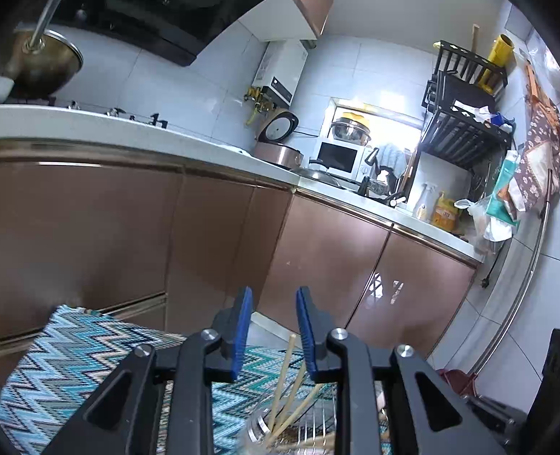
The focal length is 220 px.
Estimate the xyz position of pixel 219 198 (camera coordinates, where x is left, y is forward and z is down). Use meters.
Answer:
(0.162, 0.579, -0.078)

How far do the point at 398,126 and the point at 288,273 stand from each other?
1.28 meters

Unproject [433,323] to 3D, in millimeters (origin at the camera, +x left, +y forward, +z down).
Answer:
(-676, 727, 410)

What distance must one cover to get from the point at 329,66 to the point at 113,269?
1.87 m

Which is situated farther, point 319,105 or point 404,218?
point 319,105

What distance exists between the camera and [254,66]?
1.15 m

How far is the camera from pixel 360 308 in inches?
34.42

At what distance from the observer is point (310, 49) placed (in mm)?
1426

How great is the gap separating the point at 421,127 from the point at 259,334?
1.69 metres

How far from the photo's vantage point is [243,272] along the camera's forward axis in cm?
85.5

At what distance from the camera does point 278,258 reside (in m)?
1.03

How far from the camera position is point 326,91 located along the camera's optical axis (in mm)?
1423

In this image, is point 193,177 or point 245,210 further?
point 245,210

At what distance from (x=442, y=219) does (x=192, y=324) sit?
1384 mm

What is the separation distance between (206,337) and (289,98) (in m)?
1.63

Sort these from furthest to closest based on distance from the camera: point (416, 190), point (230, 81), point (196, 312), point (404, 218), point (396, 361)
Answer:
1. point (416, 190)
2. point (230, 81)
3. point (404, 218)
4. point (196, 312)
5. point (396, 361)

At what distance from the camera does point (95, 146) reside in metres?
0.24

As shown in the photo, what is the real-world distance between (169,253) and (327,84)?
1613mm

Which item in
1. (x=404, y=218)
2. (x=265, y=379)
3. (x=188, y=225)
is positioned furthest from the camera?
(x=404, y=218)

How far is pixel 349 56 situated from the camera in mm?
1309

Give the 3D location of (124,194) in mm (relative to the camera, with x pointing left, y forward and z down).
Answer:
(282, 328, -63)

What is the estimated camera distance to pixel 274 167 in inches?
29.58

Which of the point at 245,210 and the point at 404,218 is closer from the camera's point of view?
the point at 245,210
